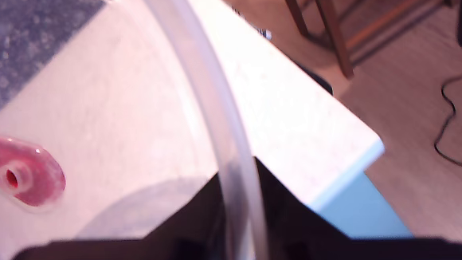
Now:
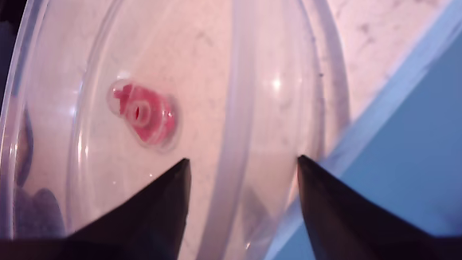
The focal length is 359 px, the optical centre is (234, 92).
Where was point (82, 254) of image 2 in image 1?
on the gripper
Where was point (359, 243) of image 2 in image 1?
on the gripper
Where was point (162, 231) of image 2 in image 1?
on the gripper
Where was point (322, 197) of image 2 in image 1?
on the gripper
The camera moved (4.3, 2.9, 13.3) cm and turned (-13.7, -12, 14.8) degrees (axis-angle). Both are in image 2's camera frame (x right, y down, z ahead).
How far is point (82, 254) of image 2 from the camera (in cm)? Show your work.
Same point in image 1: it moves with the camera, so can't triangulate
Depth by eye ≈ 6.1 cm
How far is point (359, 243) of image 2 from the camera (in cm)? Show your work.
Same point in image 1: it moves with the camera, so can't triangulate
Depth by eye ≈ 8.1 cm
